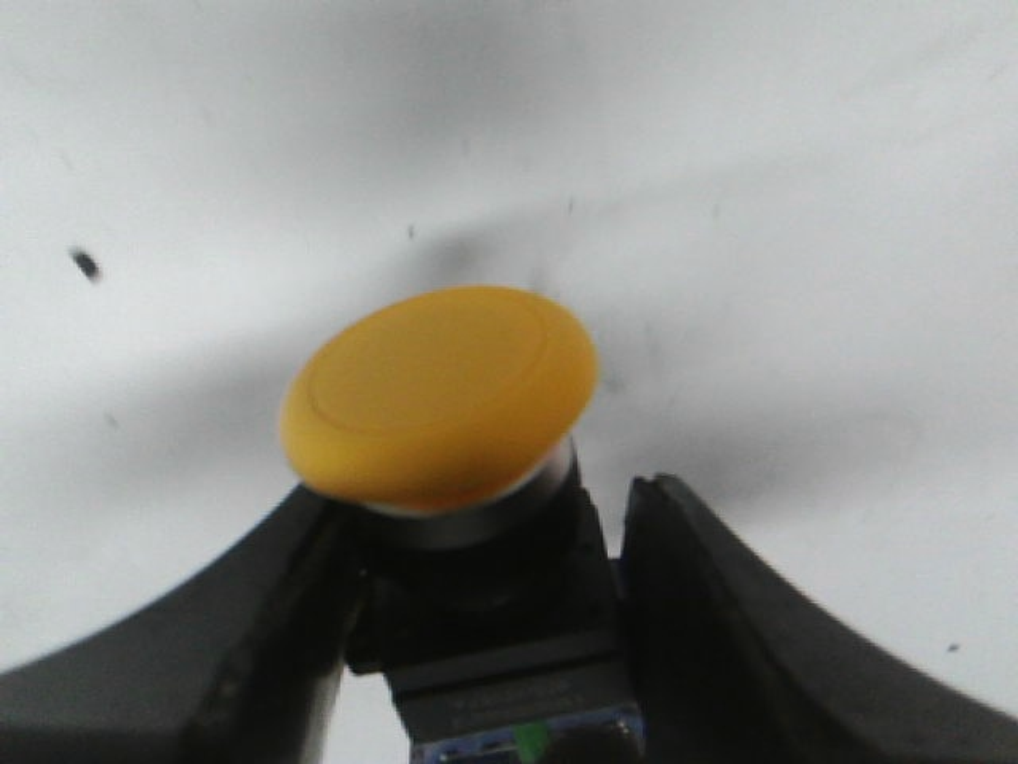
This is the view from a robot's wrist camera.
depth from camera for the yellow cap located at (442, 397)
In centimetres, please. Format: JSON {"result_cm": 10.0}
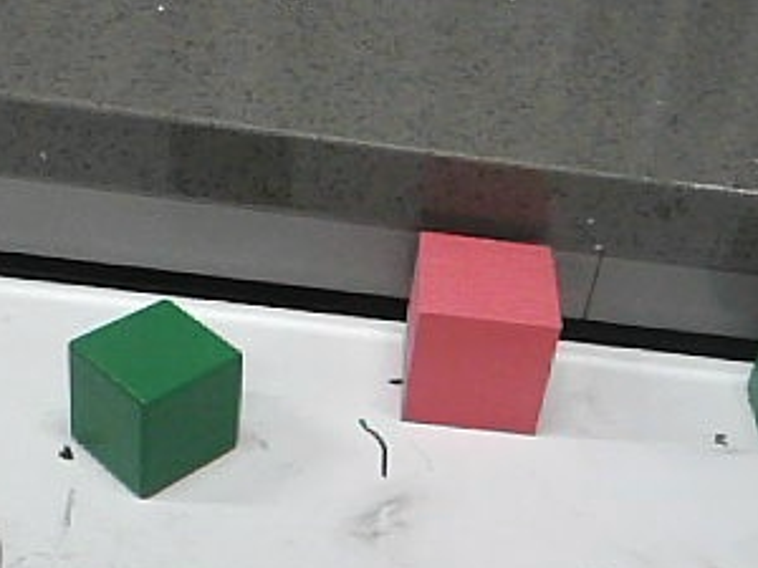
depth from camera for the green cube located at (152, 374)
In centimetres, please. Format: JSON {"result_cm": 46.4}
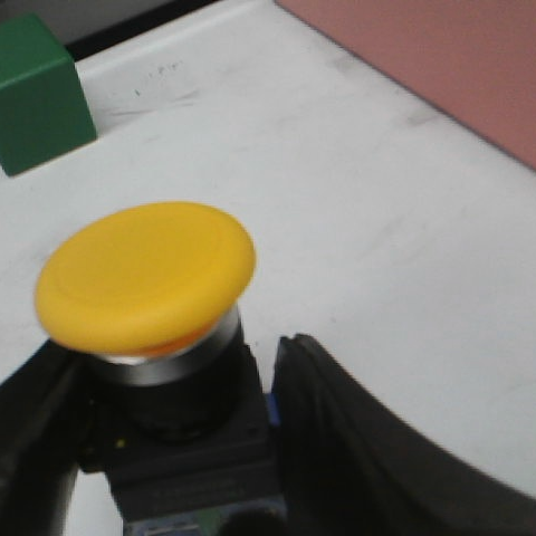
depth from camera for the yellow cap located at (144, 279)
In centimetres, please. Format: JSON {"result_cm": 9.8}
